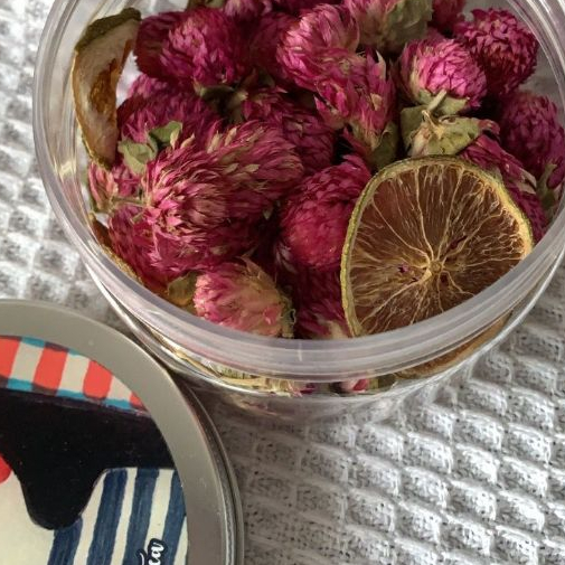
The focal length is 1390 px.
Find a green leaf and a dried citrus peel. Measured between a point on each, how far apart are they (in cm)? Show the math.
Green leaf: pixel (444, 134), depth ≈ 28.8 cm
Dried citrus peel: pixel (102, 81), depth ≈ 29.9 cm
Offset across the image ≈ 7.4 cm
Depth offset = 29.9 - 28.8 = 1.1 cm
Total distance = √(offset across the image² + depth offset²) = √(7.4² + 1.1²) = 7.5 cm
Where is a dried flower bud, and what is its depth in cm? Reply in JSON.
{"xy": [243, 300], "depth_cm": 27.7}
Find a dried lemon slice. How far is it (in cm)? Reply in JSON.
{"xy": [427, 242], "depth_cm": 28.1}
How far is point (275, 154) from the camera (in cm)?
28.2
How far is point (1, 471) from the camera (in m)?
0.318
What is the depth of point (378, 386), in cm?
29.8
